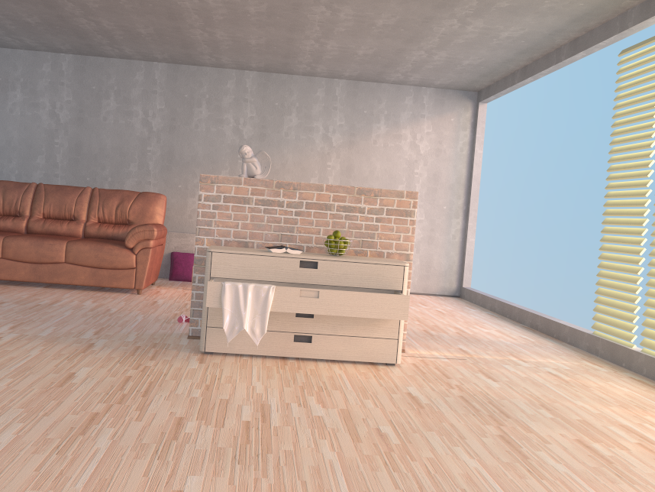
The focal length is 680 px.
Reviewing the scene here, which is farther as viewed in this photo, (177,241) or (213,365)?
(177,241)

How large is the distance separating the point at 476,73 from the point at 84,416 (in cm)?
579

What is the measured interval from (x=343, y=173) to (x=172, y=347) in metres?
4.42

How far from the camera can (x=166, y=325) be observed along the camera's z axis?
15.5 ft

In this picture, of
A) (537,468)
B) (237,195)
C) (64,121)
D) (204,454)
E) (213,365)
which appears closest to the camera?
(204,454)

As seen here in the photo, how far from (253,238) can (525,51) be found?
338cm

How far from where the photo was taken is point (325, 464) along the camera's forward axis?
2.32 meters

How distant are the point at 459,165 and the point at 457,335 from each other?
330 cm

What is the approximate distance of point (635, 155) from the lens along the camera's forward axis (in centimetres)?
471

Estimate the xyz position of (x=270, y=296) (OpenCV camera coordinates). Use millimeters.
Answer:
(-310, 272, 3676)

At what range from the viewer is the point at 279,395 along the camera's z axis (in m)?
3.16

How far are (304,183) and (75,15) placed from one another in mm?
3162

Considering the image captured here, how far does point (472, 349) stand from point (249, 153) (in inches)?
81.2

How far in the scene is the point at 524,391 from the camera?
3658 millimetres

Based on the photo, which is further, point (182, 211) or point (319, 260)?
point (182, 211)

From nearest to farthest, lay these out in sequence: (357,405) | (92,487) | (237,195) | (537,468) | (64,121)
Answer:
(92,487), (537,468), (357,405), (237,195), (64,121)

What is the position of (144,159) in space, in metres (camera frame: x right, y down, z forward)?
(-2.12, -1.01, 7.79)

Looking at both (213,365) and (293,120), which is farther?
(293,120)

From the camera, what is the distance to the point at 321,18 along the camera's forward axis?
18.3 ft

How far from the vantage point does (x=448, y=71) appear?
717cm

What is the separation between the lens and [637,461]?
2.66 m

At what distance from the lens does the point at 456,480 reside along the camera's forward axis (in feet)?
7.50

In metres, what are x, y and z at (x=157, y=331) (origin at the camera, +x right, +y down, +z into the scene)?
(-1.13, 0.57, 4.48)
